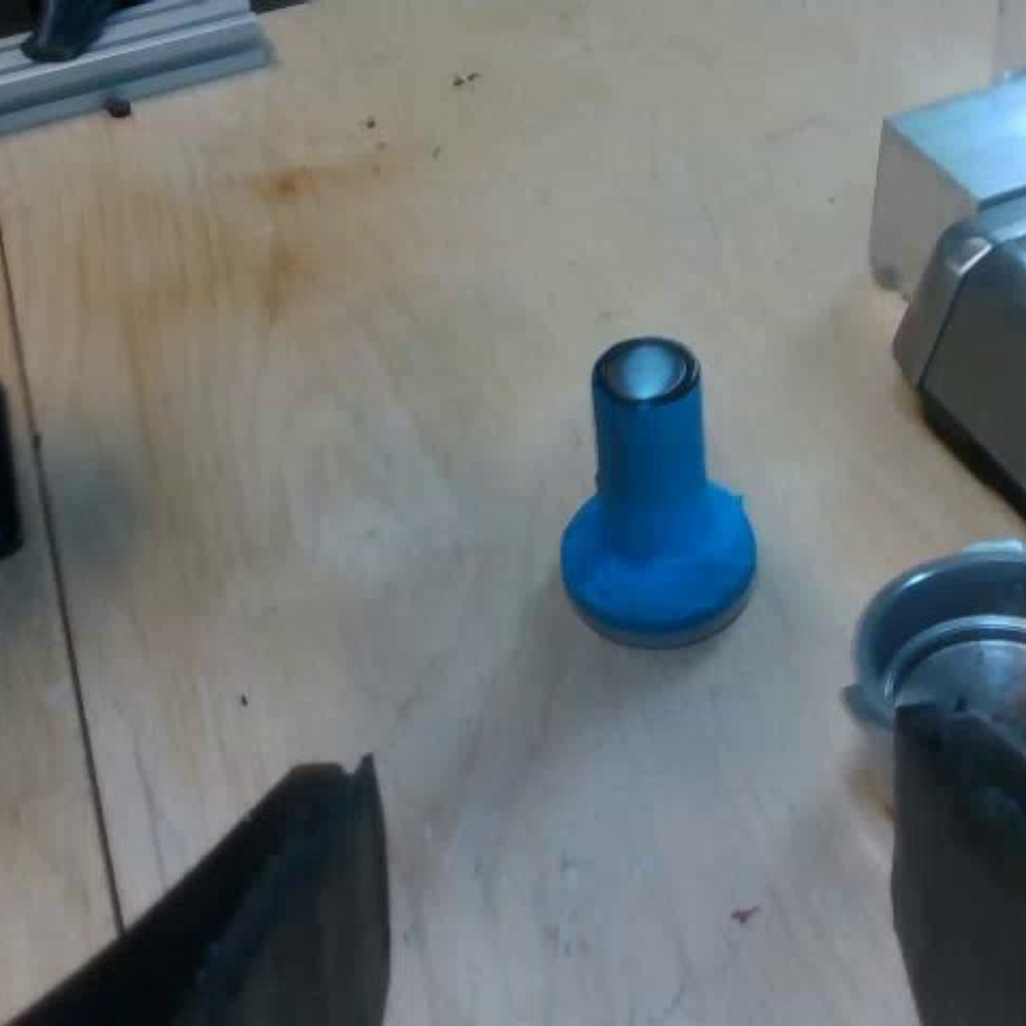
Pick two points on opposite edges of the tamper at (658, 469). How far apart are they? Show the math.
Real span ≈ 7.7 cm
Endpoints: (658, 338), (658, 646)
Span in the image = 646 − 338 = 308 px
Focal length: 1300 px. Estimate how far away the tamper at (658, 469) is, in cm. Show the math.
Depth = focal length × real span ÷ span in the image = 1300 × 7.7 ÷ 308 = 32.5 cm
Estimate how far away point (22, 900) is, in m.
0.292
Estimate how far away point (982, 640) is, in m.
0.298
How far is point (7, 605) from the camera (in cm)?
35.2
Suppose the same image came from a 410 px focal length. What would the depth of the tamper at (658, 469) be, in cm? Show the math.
Depth = focal length × real span ÷ span in the image = 410 × 7.7 ÷ 308 = 10.2 cm
